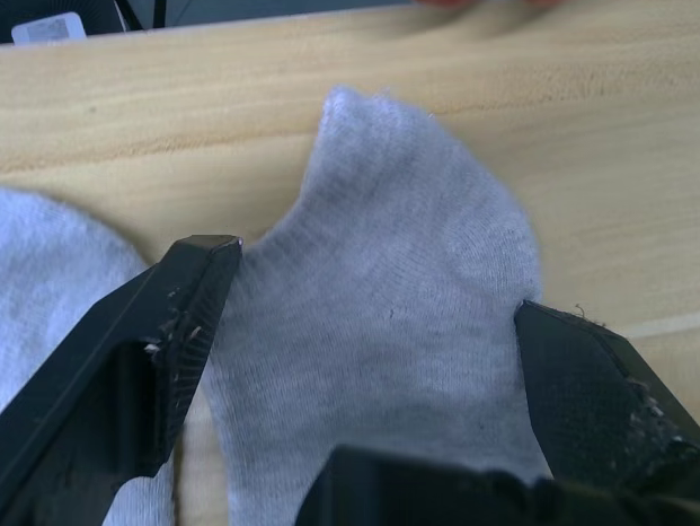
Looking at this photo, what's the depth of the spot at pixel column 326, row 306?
approximately 10.4 cm
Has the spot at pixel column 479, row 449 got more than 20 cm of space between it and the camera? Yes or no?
no
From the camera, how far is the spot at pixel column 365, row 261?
approximately 10.7 cm
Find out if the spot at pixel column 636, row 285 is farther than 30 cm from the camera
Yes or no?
no
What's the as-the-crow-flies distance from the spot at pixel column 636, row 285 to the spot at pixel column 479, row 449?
approximately 6.7 cm
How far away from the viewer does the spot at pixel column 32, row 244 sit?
approximately 10.2 cm
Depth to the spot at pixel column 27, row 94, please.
approximately 12.1 cm
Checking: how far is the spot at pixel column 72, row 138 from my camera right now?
approximately 12.0 cm
